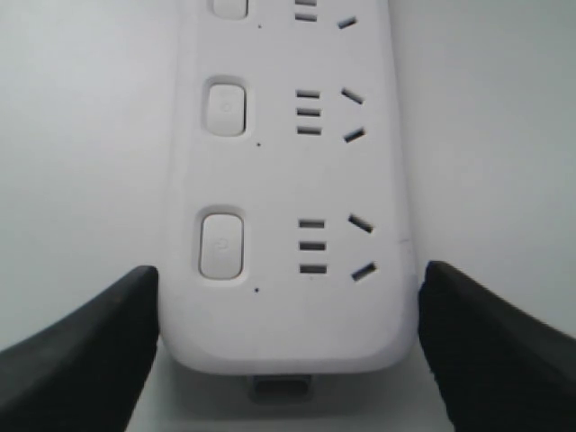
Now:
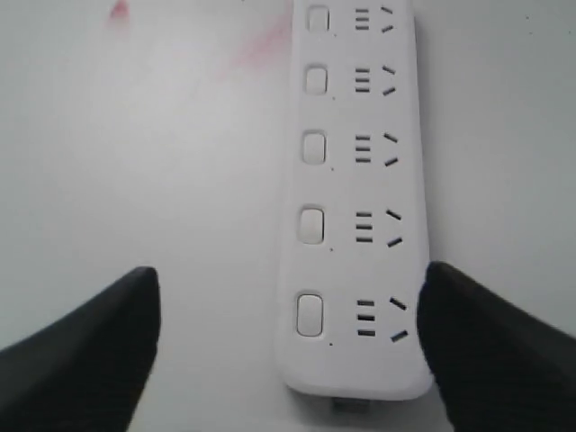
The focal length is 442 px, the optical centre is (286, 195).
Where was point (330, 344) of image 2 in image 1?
[256, 290]
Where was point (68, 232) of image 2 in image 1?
out of view
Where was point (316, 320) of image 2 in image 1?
[232, 254]
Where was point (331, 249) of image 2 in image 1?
[259, 144]
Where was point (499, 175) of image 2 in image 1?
[478, 69]
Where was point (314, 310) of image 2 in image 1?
[229, 238]
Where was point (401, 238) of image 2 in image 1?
[365, 131]
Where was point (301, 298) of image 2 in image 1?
[208, 219]
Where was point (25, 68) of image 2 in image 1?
out of view
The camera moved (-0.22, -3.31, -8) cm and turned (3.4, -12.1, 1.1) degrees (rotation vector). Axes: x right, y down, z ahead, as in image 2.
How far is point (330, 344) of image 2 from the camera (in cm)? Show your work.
In image 1: (256, 290)
Lens distortion: small
Without the rotation = (256, 290) rotated by (-3.4, 12.1, -1.1) degrees = (352, 319)
Disparity in y = 319 - 344 = -25 px
Pixels from centre = 319 - 195 = 124 px
Depth = (focal length * move down - pixels from centre * move ahead) / disparity = (442 * (-3.31) - 124 * (-8)) / (-25) = (-1463.02 - (-992)) / (-25) = -471.02 / (-25) = 18.8 cm
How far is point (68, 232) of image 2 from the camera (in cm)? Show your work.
In image 1: out of view, so can't triangulate
Depth by eye ~ 25.5 cm
